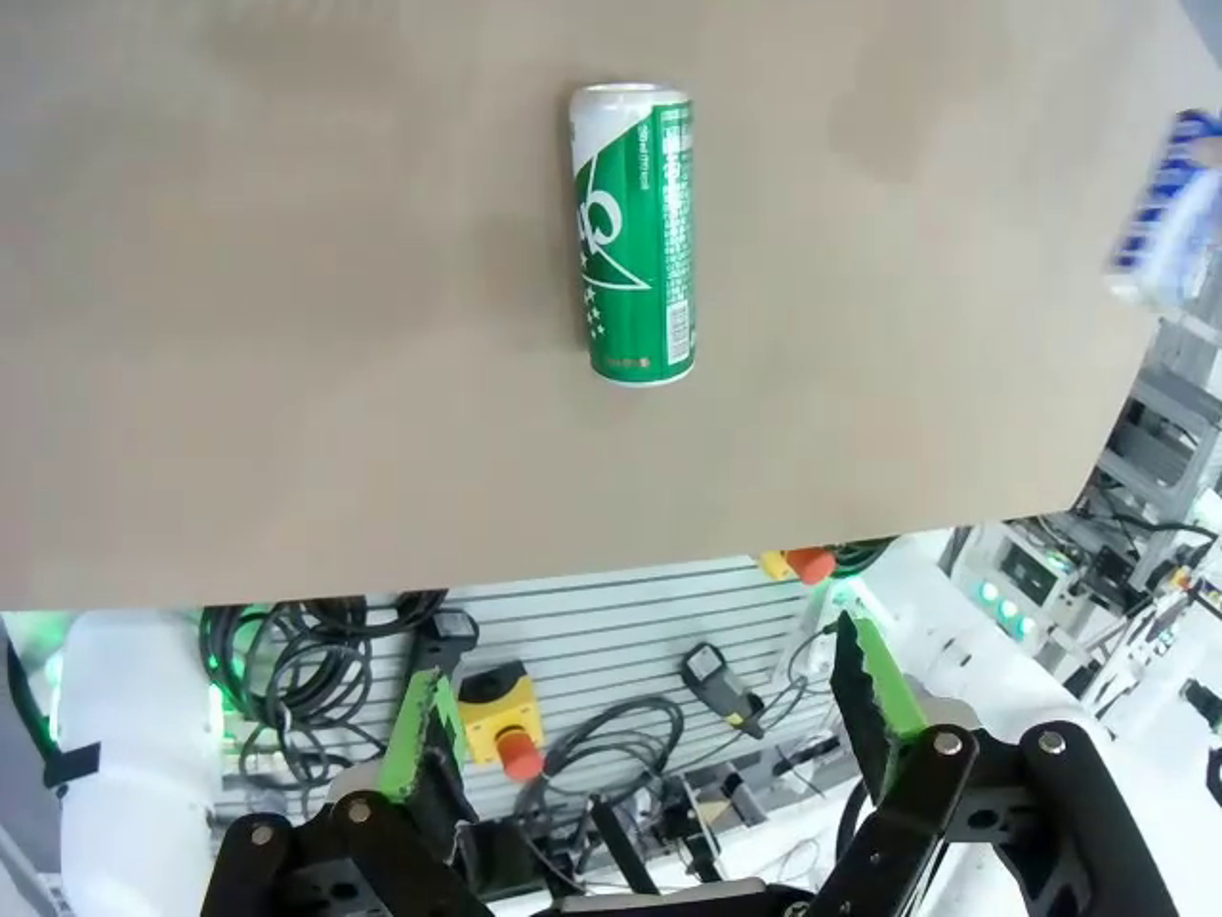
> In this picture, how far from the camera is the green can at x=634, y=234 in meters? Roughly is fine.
0.28
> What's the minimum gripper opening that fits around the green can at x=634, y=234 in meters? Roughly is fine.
0.05
